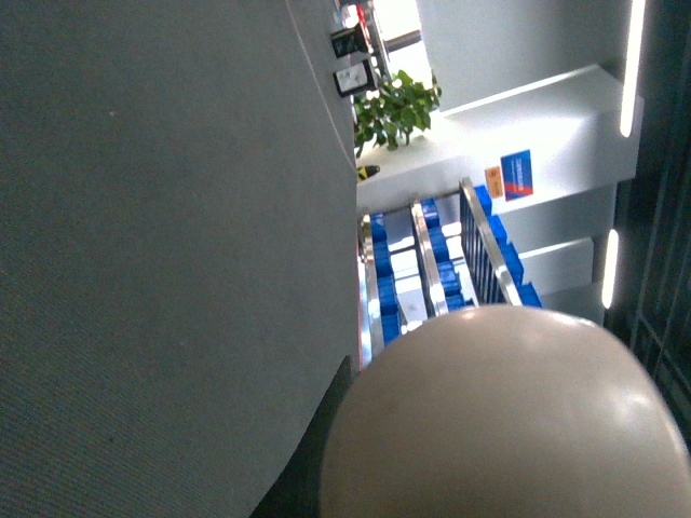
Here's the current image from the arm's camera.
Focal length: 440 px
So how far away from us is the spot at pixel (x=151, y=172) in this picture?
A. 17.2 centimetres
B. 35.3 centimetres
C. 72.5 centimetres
B

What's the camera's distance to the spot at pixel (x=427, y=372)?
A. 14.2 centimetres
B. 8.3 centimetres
B

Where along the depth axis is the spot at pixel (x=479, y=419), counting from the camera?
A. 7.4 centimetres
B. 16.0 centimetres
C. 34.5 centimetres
A

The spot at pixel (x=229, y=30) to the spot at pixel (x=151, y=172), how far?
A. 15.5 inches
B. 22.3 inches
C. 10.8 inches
A

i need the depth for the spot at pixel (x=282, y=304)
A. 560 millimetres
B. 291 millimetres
A

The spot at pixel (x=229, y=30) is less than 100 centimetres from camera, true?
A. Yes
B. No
A

